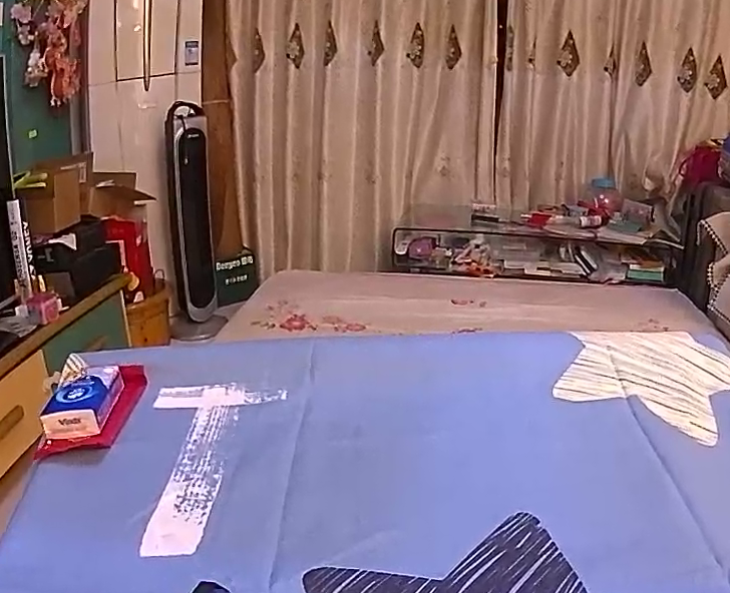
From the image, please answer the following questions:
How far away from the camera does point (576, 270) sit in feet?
8.340

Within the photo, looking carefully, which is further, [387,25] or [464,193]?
[464,193]

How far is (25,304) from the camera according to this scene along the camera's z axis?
1857mm

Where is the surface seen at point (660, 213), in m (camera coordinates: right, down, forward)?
(1.365, -0.439, 2.680)

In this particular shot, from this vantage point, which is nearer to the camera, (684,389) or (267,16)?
(684,389)

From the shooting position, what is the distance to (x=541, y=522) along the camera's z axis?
0.348 m

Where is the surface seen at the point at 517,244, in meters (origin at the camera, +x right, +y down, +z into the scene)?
(0.666, -0.239, 2.680)

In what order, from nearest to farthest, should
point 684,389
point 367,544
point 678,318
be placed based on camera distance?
point 367,544
point 684,389
point 678,318

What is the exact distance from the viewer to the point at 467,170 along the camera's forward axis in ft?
9.818

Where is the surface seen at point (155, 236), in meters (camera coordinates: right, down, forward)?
(-0.904, -0.283, 2.564)

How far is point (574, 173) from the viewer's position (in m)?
2.911

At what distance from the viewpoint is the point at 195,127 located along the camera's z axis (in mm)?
2407

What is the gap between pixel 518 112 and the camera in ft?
9.384

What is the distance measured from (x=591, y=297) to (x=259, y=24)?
2015 mm

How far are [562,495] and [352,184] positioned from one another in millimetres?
2686

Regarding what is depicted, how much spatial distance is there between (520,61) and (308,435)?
2722 millimetres

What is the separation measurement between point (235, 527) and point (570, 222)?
8.391 feet

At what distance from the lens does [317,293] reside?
2.473 metres

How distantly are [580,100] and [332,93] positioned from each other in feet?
3.848

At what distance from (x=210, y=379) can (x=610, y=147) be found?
9.085 ft

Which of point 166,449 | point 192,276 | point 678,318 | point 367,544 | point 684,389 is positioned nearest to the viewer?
point 367,544

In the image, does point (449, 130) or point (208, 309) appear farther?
point (449, 130)

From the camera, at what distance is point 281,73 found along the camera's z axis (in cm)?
285.8
